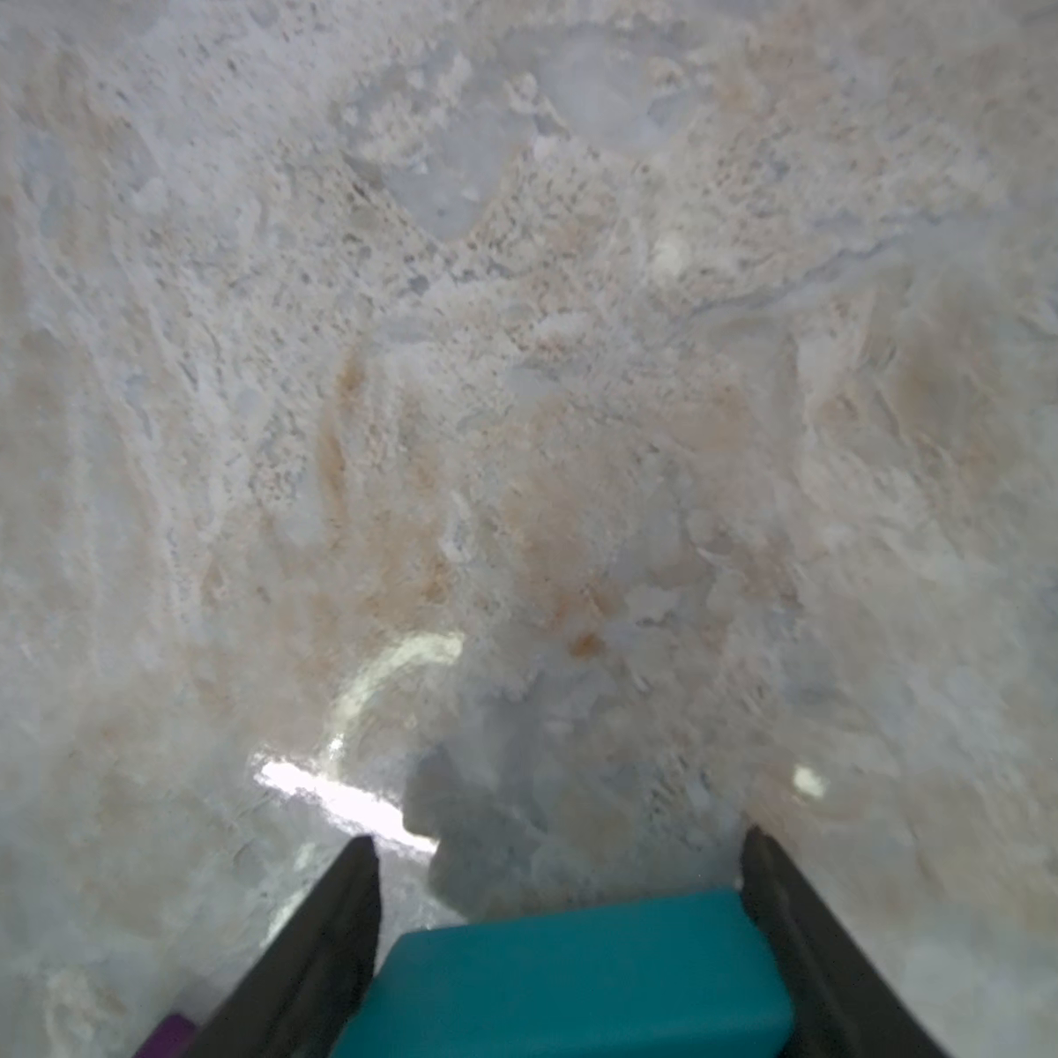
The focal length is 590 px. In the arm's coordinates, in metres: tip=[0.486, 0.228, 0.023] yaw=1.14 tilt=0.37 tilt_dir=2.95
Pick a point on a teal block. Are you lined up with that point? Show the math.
Teal block: pixel (653, 979)
Where the gripper would land: (570, 867)
Offset right in the picture ≈ 0.012 m
Offset up in the picture ≈ 0.000 m
Picture right, in the arm's axes = (cos(yaw), sin(yaw)) = (cos(1.14), sin(1.14)) = (0.418, 0.909)
Picture up, in the arm's axes = (-sin(yaw), cos(yaw)) = (-0.909, 0.418)
Move = offset right × picture right + offset up × picture up = 0.012 × (0.418, 0.909) + 0.000 × (-0.909, 0.418) = (0.005, 0.011) m
New position = tip + move = (0.486, 0.228) + (0.005, 0.011) = (0.491, 0.239) m
Length of the move = √(0.005² + 0.011²) = 0.012 m
Lined up (within 0.02 m)? 0.012 < 0.02, so yes
